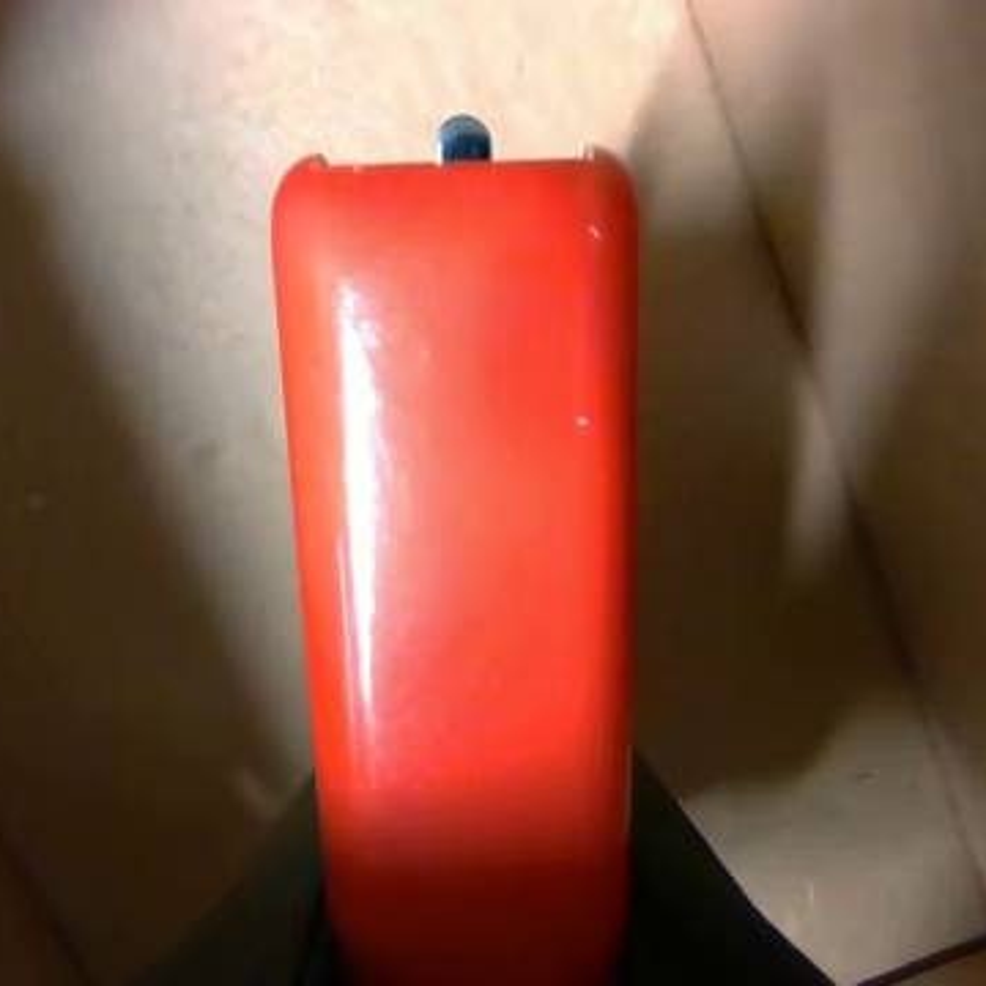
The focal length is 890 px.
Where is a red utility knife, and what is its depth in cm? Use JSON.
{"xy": [456, 261], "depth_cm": 5.1}
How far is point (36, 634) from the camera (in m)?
0.118
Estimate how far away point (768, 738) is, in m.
0.129
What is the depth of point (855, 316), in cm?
10.0
